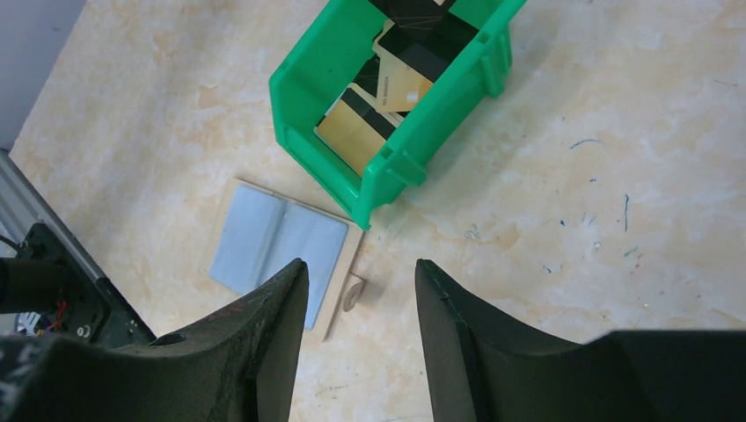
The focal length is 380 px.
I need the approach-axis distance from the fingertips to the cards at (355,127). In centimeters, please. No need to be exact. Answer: 18 cm
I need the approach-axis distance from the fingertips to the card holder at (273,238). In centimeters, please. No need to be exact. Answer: 13 cm
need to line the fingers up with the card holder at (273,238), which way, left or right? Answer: left
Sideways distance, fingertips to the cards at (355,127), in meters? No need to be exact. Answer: left 0.01 m
